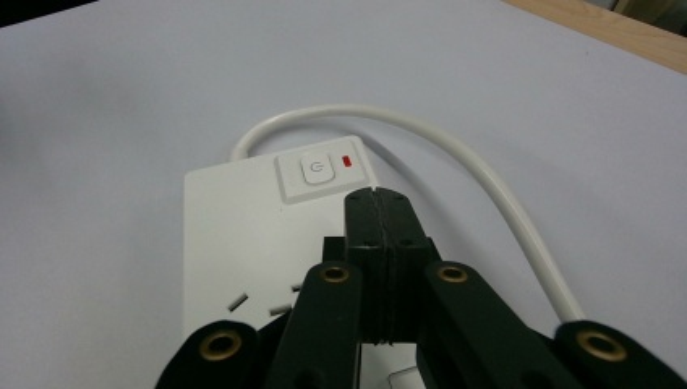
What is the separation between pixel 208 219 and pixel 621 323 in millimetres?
169

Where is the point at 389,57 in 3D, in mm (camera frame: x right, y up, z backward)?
(34, 98, -250)

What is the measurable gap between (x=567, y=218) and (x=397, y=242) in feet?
0.42

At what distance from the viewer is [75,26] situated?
29.7 centimetres

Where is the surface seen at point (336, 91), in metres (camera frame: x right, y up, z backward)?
(-0.004, 0.068, -0.230)

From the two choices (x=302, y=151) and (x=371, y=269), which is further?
(x=302, y=151)

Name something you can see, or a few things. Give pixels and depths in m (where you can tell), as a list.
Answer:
- power strip (234, 243): 0.137 m
- cord (486, 183)
- switch (316, 170): 0.154 m

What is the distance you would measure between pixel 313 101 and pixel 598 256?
17.3cm

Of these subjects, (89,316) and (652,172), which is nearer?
(89,316)

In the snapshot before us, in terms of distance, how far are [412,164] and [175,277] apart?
5.04 inches

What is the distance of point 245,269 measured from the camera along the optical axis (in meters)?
0.13

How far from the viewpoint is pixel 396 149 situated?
19.6 centimetres

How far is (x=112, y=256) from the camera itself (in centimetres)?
16.3

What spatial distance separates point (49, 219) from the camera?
178 mm

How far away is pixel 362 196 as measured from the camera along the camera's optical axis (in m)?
0.10

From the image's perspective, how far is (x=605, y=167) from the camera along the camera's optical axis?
18.2cm

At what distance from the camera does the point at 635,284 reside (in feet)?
0.47

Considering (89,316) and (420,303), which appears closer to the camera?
(420,303)
